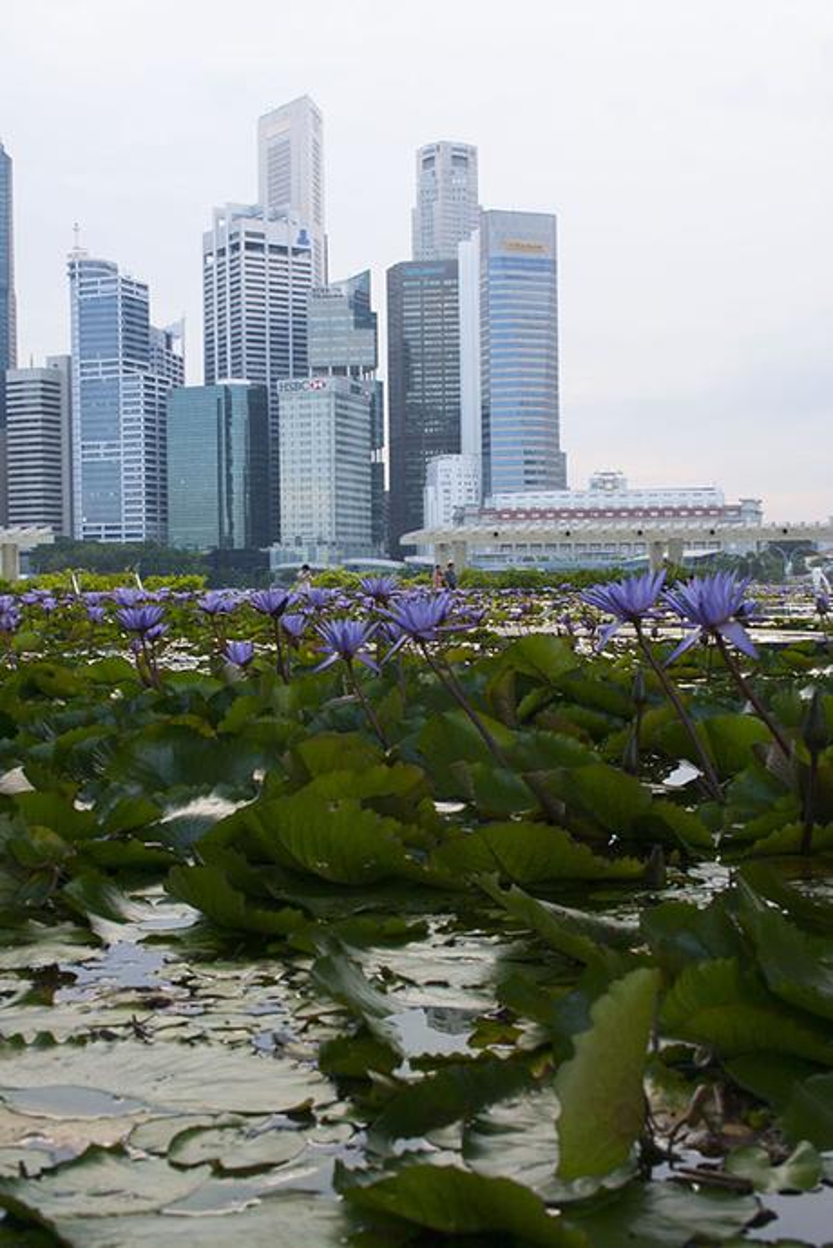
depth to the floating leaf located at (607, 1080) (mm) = 1817
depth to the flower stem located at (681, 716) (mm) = 3042
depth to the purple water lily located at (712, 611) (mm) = 2752
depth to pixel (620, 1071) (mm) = 1818
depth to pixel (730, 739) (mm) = 3319
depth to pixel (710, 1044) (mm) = 2006
